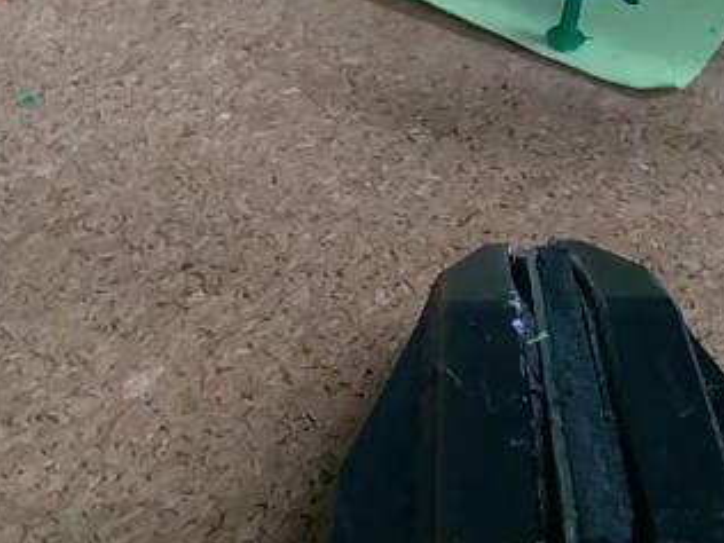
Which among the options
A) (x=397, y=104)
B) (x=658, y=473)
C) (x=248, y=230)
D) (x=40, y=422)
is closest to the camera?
(x=658, y=473)

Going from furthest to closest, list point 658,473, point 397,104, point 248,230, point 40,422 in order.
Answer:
point 397,104, point 248,230, point 40,422, point 658,473

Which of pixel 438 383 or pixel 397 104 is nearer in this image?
pixel 438 383

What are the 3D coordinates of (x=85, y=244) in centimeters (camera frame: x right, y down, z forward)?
(-3.8, -0.4, 13.0)

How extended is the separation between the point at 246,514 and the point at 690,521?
5.5 cm

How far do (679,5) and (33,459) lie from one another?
141 millimetres

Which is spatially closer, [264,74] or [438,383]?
[438,383]

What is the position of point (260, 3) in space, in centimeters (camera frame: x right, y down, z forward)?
(-2.0, -5.2, 17.5)

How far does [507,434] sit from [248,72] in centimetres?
11.0

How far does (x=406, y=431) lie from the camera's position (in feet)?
0.23

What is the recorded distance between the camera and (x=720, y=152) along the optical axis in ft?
0.46

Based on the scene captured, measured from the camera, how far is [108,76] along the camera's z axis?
15.8 cm

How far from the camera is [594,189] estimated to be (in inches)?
5.32

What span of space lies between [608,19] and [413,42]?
0.04m

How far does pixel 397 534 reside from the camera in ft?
0.20

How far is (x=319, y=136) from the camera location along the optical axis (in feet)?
0.48

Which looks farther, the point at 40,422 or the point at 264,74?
the point at 264,74

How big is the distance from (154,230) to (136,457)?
37mm

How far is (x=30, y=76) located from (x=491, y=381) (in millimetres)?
120

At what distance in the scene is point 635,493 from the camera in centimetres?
6.1

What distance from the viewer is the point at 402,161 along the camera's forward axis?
141mm

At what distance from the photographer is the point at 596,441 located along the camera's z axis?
6.5cm

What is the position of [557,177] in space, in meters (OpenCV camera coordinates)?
(0.031, -0.015, 0.137)
